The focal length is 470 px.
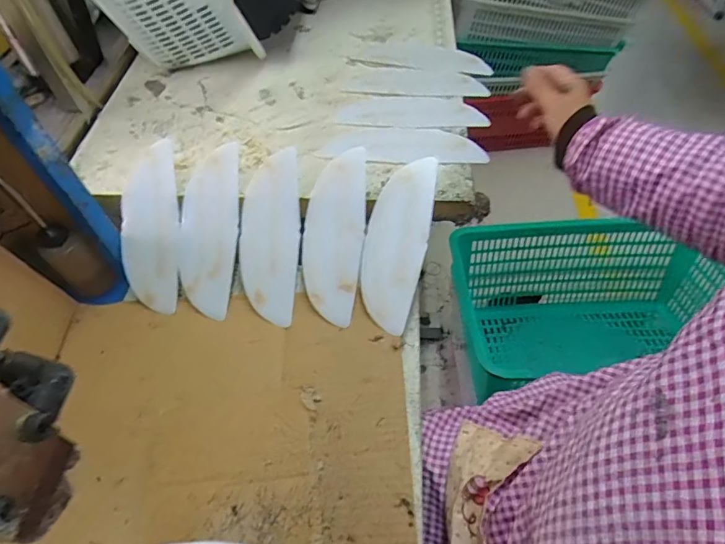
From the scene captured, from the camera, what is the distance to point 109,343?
54.2 centimetres

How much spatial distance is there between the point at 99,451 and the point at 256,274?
241 millimetres

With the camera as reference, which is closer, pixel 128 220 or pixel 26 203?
pixel 26 203

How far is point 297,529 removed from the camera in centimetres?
41.0

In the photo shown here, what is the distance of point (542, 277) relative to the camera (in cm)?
112.3

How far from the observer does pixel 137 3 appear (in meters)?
0.639

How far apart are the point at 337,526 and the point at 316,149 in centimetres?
45.1

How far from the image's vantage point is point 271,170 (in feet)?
1.948

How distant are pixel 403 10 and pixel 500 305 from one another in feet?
2.275

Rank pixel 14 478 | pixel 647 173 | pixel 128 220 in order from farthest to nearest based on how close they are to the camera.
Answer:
1. pixel 128 220
2. pixel 647 173
3. pixel 14 478

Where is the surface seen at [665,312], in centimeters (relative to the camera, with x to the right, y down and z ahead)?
(71.4, 9.6, 109.9)

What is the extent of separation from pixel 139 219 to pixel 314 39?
1.515ft

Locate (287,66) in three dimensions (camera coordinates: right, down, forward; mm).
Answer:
(-125, -341, 774)

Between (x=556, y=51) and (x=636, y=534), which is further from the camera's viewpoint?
(x=556, y=51)

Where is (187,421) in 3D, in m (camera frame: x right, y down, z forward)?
(-0.180, 0.153, 0.480)

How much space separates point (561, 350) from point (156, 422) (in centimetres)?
87.1

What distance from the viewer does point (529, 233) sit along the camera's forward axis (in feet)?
3.425

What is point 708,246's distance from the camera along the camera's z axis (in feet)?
1.482

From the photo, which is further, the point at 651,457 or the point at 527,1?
the point at 527,1

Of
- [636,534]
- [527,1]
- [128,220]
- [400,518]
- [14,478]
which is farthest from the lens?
[527,1]

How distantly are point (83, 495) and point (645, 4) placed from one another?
1.711 meters

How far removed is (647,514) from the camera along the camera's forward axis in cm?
24.5

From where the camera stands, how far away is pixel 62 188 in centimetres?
48.4
